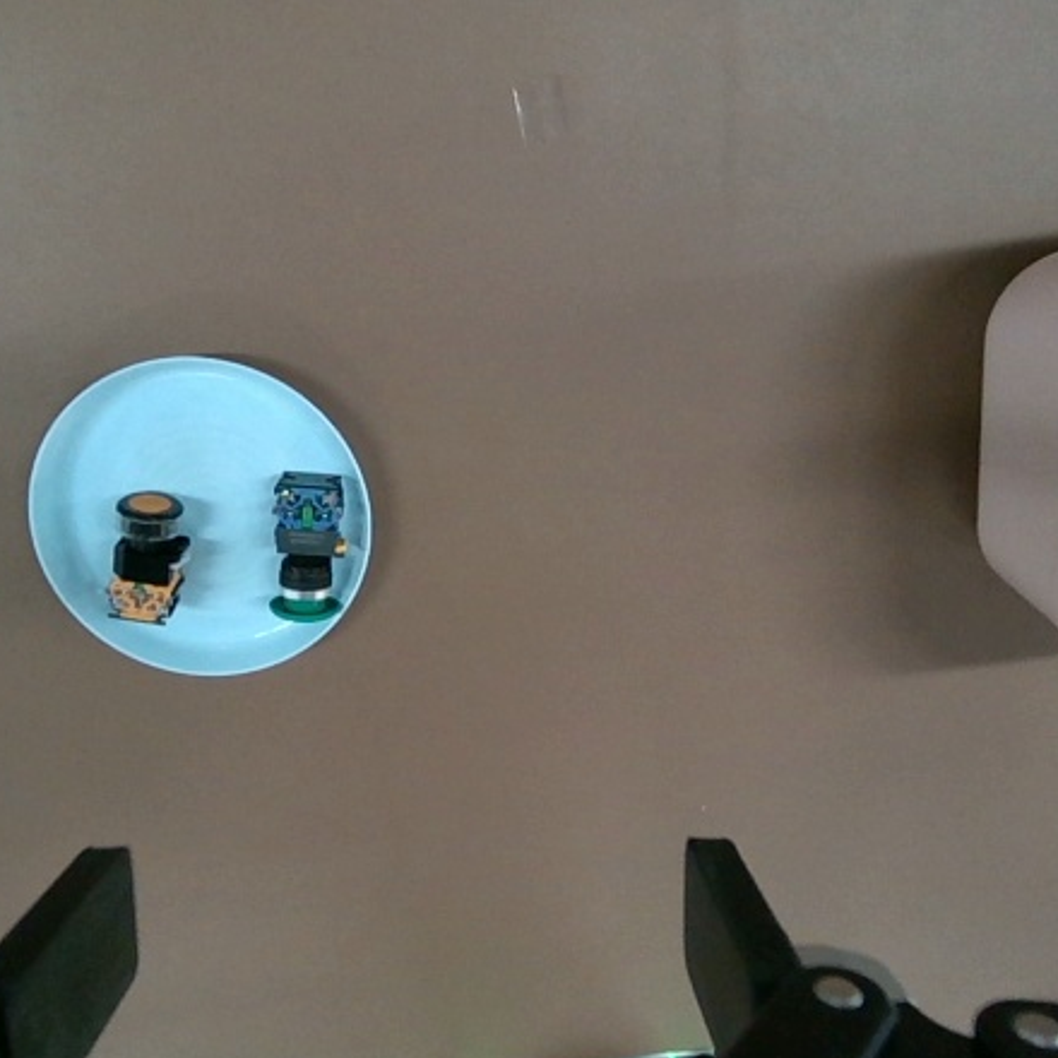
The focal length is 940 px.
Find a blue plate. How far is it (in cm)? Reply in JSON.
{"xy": [207, 431], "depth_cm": 50.7}
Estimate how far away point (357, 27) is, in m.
0.449
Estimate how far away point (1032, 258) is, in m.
0.496
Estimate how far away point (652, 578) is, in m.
0.547
